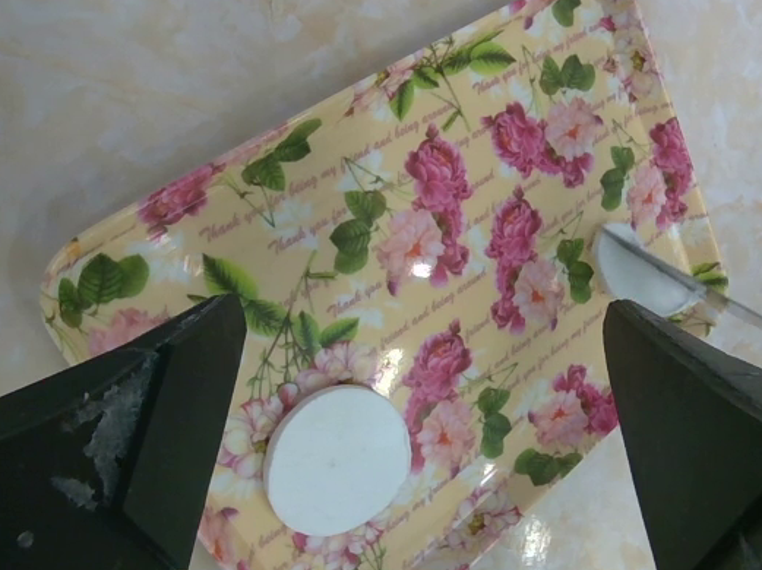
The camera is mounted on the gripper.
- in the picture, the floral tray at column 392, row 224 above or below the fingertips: above
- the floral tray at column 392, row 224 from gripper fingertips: 12 cm
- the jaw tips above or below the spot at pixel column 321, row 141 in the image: below
